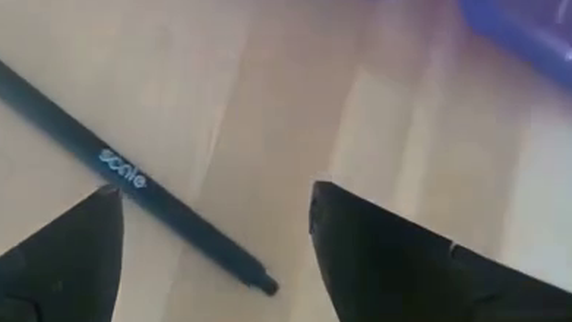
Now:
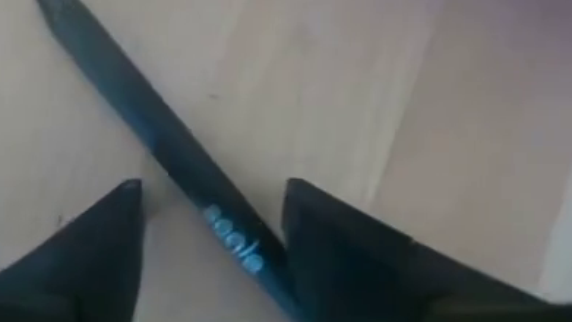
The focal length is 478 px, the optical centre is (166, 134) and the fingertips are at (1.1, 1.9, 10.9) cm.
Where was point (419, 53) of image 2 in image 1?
[240, 53]
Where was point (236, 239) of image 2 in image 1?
[126, 168]
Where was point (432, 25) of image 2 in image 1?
[248, 35]
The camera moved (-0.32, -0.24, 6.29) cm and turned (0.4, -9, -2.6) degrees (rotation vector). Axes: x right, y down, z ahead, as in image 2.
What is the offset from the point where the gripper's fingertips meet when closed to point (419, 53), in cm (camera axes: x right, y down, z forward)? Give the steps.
Match in image 1: (240, 53)
Lens distortion: small
With the camera's turn undone = (240, 53) rotated by (-0.4, 9, 2.6) degrees = (323, 59)
Disparity in x = 323 - 419 = -96 px
Pixels from centre = 323 - 166 = 157 px
Depth = (focal length × move right - pixels from centre × move ahead) / disparity = (478 × (-0.32) - 157 × 6.29) / (-96) = (-152.96 - 987.53) / (-96) = -1140.49 / (-96) = 11.9 cm
Right of the camera = (x - centre x) × depth / focal length = (419 - 166) × 11.9 / 478 = 6.3 cm
Down from the camera = (y - centre y) × depth / focal length = (53 - 134) × 11.9 / 478 = -2.0 cm
Offset = (right, down, depth) - fingertips = (6.3, -2.0, 11.9) - (1.1, 1.9, 10.9) = (5.2, -3.9, 1.0) cm
Would closing now pinch that exact spot? no
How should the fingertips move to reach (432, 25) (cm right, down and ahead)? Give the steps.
Match in image 1: (248, 35)
Lens distortion: small
With the camera's turn undone = (248, 35) rotated by (-0.4, 9, 2.6) degrees = (333, 40)
Disparity in x = 333 - 432 = -99 px
Pixels from centre = 333 - 166 = 167 px
Depth = (focal length × move right - pixels from centre × move ahead) / disparity = (478 × (-0.32) - 167 × 6.29) / (-99) = (-152.96 - 1050.43) / (-99) = -1203.39 / (-99) = 12.2 cm
Right of the camera = (x - centre x) × depth / focal length = (432 - 166) × 12.2 / 478 = 6.8 cm
Down from the camera = (y - centre y) × depth / focal length = (25 - 134) × 12.2 / 478 = -2.8 cm
Offset = (right, down, depth) - fingertips = (6.8, -2.8, 12.2) - (1.1, 1.9, 10.9) = (5.7, -4.7, 1.3) cm
Would closing now pinch that exact spot? no
